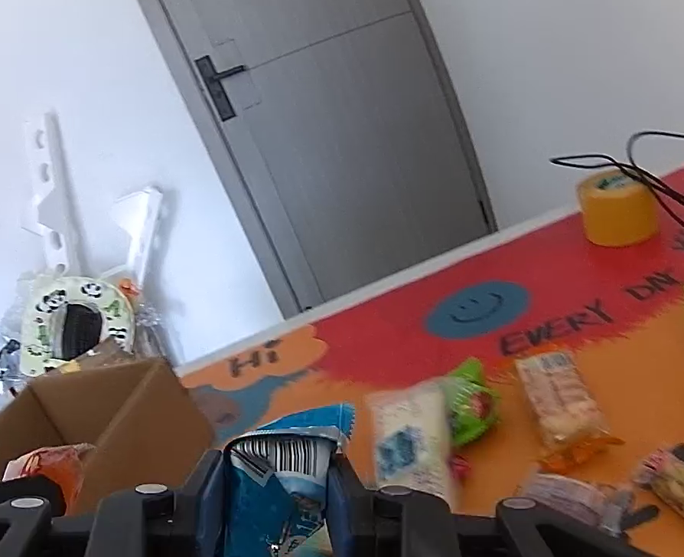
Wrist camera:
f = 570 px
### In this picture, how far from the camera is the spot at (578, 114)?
It's about 1.21 metres away.

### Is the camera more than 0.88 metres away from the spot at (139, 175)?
yes

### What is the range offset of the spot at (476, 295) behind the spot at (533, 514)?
Around 0.43 metres, I think.

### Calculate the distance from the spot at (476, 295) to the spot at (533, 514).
Roughly 0.44 metres in a straight line.

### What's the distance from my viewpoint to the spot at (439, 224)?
The depth is 2.12 metres.

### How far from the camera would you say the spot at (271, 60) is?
I'd estimate 1.84 metres.

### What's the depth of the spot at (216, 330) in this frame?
I'd say 2.10 metres.

